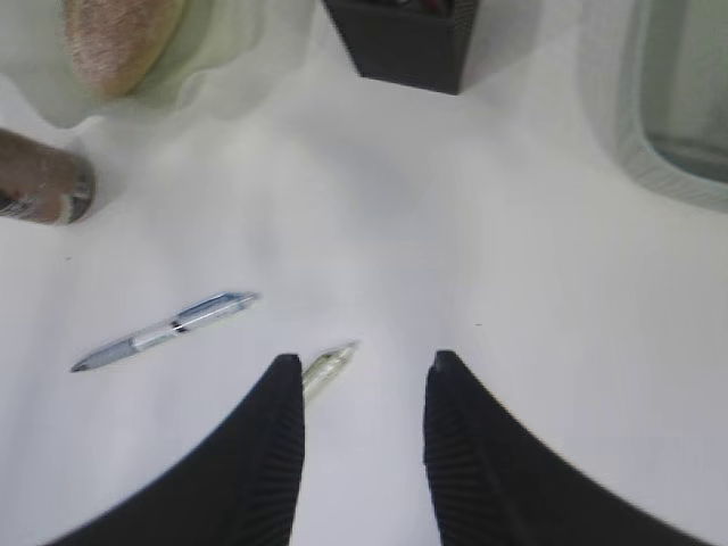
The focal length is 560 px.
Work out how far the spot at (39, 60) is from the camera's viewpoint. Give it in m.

0.406 m.

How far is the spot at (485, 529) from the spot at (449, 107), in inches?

Looks like 13.4 in.

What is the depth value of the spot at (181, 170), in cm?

41.6 cm or so.

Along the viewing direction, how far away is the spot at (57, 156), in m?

The camera is 0.392 m from the spot at (57, 156).

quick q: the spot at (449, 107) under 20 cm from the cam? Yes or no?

No.

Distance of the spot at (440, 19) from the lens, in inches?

11.0 in or so.

